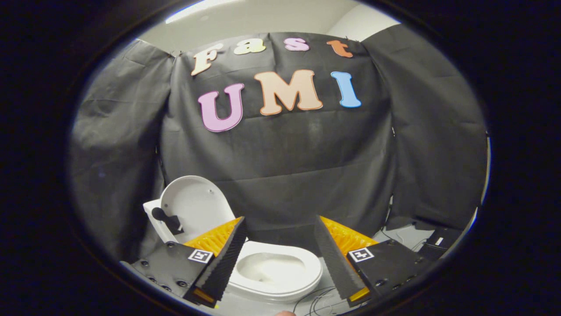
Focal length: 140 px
the toilet at x=280, y=270 compared to the cloth wall at x=307, y=166, nearer:
the toilet
farther one between point x=237, y=173 and the dark fitting at x=168, y=219:
point x=237, y=173
depth reading for point x=371, y=198:
792 millimetres
camera range to point x=252, y=264:
437 millimetres
point x=341, y=165 range from camera:
807 millimetres
the dark fitting at x=168, y=219 / the cloth wall at x=307, y=166 distance:
707 millimetres
Euclidean distance point x=252, y=264 to the toilet at x=280, y=270:
119 millimetres
